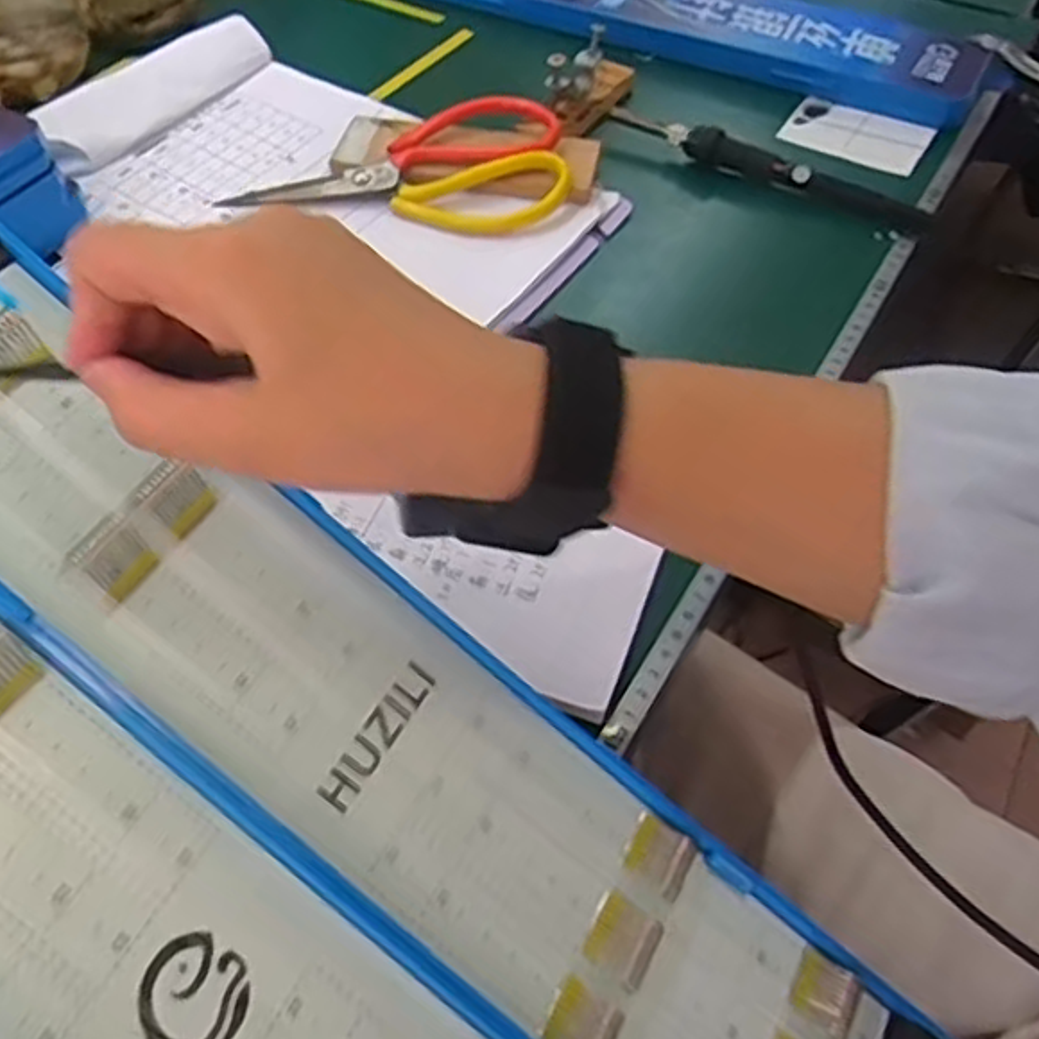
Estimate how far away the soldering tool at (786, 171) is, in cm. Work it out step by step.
Opposite edges: (614, 110), (922, 234)
Physical size across the line of sight: about 19.8 cm
Size in pixels = sqrt((922 - 614)^2 + (234 - 110)^2) = 332 px
Focal length: about 1000 px
Depth = focal length * physical size / size in pixels = 1000 * 19.8 / 332 = 59.6 cm
